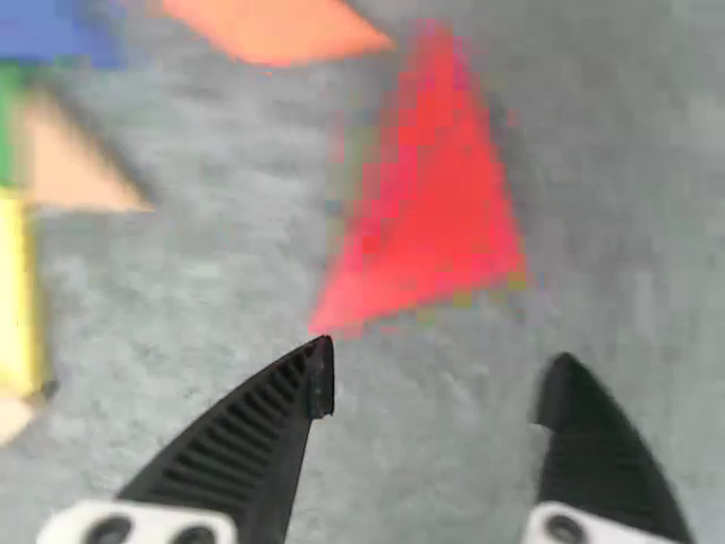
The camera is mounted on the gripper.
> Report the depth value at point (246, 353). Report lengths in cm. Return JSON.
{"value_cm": 16.8}
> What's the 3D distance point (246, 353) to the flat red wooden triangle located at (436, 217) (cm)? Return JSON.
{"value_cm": 7.6}
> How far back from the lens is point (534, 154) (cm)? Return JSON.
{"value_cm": 14.7}
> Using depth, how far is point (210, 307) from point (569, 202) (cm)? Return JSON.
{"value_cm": 11.5}
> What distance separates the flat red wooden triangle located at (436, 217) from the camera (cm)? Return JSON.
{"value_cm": 15.3}
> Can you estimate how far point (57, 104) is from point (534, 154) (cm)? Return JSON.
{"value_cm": 13.9}
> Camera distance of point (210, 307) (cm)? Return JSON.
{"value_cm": 16.4}
